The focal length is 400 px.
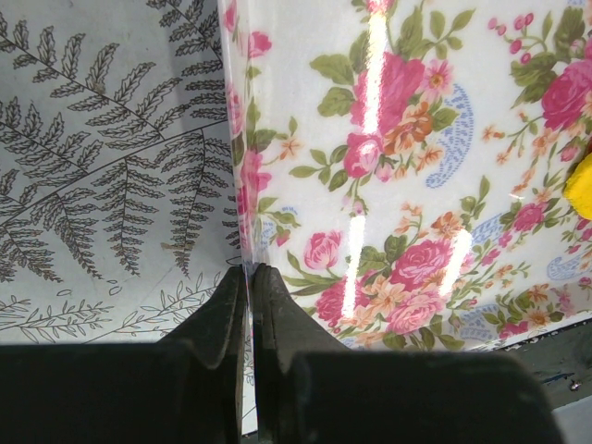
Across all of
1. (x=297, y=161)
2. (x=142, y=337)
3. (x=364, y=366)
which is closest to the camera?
(x=364, y=366)

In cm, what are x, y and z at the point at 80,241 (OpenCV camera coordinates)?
(-7.0, 0.6, 12.3)

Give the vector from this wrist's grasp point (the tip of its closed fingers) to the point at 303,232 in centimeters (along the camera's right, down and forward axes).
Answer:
(1.8, -1.6, 0.1)

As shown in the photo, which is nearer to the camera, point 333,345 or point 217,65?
point 333,345

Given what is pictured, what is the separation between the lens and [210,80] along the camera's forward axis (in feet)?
0.36

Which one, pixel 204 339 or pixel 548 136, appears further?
pixel 548 136

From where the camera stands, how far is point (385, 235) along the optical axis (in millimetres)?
165

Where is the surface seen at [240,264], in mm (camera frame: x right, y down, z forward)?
(-21, 16, 149)

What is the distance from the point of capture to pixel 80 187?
11.4 cm

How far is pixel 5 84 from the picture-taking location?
0.305 ft

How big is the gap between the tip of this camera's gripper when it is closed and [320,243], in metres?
0.03

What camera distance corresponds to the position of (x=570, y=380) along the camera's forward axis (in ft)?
1.09

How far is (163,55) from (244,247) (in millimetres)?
67

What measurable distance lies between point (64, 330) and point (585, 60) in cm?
21.2

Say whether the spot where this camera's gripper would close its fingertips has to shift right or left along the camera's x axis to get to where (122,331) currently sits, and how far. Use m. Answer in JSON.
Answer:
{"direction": "left", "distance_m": 0.052}

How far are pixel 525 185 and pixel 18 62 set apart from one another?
18.7 centimetres

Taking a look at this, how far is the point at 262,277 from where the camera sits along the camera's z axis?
0.12 meters

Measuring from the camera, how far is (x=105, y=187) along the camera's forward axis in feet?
0.38

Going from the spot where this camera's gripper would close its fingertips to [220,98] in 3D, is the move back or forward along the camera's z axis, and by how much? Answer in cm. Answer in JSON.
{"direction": "back", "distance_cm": 3.4}

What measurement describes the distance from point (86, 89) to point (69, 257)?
5.6 cm

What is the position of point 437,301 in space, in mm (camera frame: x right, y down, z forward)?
(69, 39, 203)

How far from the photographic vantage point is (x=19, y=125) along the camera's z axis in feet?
0.32

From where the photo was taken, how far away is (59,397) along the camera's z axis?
2.9 centimetres

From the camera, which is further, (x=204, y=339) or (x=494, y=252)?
(x=494, y=252)

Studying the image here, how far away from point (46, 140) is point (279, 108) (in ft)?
0.22

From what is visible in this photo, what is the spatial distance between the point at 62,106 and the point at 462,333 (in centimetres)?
21.4

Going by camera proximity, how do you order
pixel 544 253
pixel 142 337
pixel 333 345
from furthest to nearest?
pixel 544 253 > pixel 142 337 > pixel 333 345
